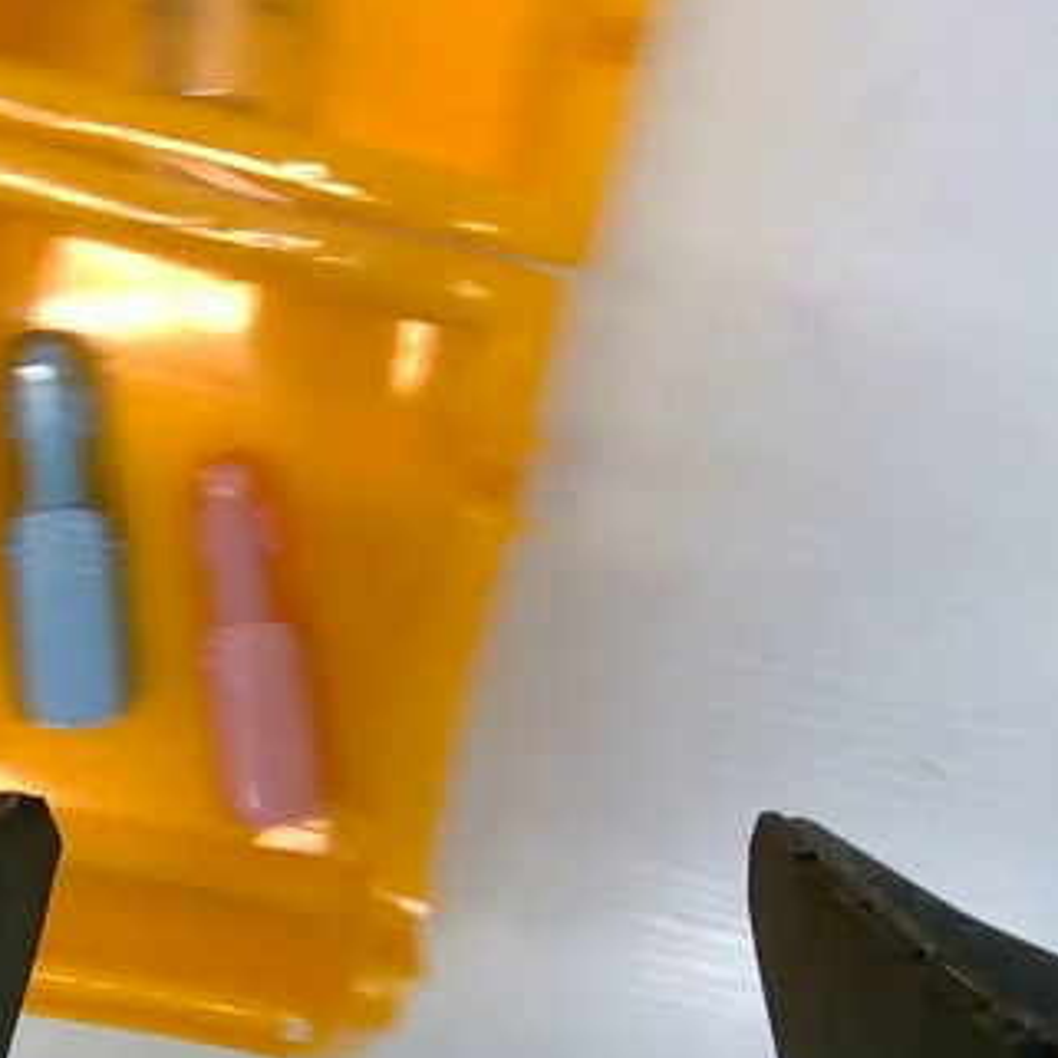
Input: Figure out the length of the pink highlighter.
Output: 8.3 centimetres
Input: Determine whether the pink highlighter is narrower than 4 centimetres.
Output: yep
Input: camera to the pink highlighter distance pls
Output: 28.9 centimetres
